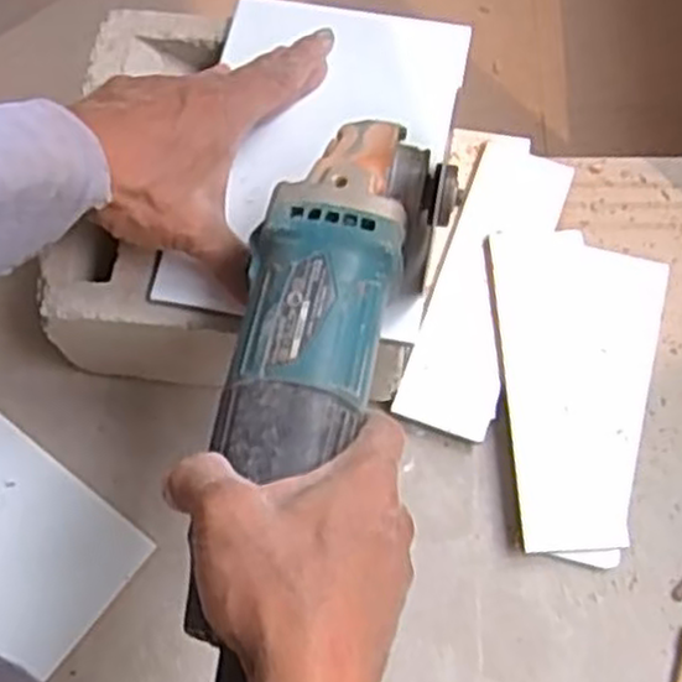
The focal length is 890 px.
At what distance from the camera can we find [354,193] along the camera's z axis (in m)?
0.40

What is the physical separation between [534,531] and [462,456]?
62 millimetres

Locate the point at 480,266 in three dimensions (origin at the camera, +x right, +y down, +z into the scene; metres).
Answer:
(0.088, -0.047, 0.561)

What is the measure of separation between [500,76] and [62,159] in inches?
21.54

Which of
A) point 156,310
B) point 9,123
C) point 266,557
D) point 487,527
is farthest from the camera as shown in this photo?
point 487,527

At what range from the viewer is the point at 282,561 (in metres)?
0.30

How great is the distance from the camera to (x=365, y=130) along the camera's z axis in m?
0.42

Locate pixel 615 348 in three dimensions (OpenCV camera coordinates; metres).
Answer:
(0.169, 0.005, 0.544)

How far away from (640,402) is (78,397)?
34.3 centimetres

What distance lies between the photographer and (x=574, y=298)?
0.55 metres

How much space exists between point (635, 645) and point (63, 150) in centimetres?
38.8

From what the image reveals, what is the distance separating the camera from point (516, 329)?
0.55 m

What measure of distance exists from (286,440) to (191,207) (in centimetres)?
13.7

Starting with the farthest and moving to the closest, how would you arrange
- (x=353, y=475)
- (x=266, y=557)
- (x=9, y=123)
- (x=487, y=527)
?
(x=487, y=527) → (x=9, y=123) → (x=353, y=475) → (x=266, y=557)

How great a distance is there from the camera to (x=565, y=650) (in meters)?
0.49

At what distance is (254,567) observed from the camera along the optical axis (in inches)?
11.75

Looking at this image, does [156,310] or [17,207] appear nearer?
[17,207]

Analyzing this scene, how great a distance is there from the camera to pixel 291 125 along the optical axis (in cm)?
50.8

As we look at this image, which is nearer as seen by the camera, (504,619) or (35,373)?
(504,619)

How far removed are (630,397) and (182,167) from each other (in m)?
0.30

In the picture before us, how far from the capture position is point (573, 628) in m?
0.49

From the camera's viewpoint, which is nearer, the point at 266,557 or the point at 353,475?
the point at 266,557

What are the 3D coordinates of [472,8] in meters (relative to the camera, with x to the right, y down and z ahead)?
(0.125, -0.317, 0.857)
